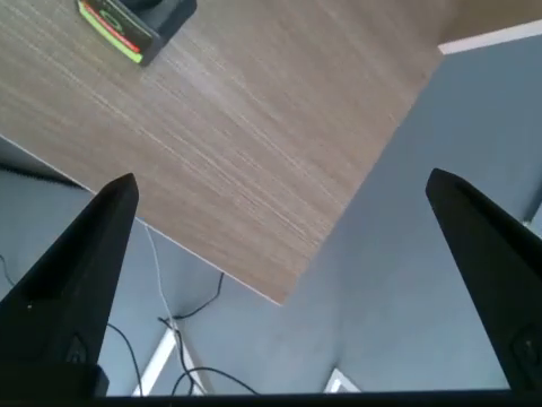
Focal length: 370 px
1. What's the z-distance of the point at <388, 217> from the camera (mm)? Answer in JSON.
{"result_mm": 1479}
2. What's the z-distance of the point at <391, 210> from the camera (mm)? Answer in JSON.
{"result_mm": 1478}
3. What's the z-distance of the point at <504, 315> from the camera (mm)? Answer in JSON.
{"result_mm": 91}
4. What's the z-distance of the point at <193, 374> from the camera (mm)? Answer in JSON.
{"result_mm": 1213}
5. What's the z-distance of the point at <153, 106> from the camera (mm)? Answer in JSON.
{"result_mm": 306}
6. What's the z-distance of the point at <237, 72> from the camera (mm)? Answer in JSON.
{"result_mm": 334}
